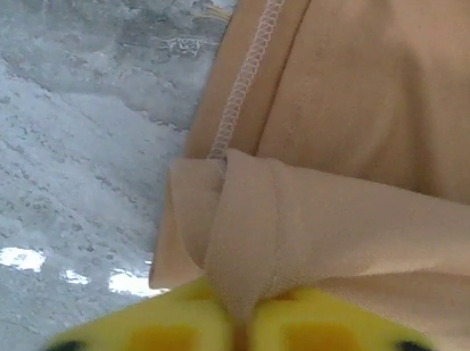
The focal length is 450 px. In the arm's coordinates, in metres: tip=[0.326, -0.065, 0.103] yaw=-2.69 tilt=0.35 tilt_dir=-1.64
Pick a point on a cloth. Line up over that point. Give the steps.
Cloth: pixel (393, 126)
Where the gripper would land: (200, 188)
Error right in the image ≈ 0.078 m
Error up in the image ≈ 0.023 m
Image right, in the arm's axes = (cos(yaw), sin(yaw)) = (cos(-2.69), sin(-2.69)) = (-0.900, -0.436)
Image up, in the arm's axes = (-sin(yaw), cos(yaw)) = (0.436, -0.900)
Move = error right × image right + error up × image up = 0.078 × (-0.900, -0.436) + 0.023 × (0.436, -0.900) = (-0.060, -0.055) m
New position = tip + move = (0.326, -0.065) + (-0.060, -0.055) = (0.266, -0.120) m
Length of the move = √((-0.060)² + (-0.055)²) = 0.081 m
Lined up before moving (within 0.02 m)? 0.081 ≥ 0.02, so no
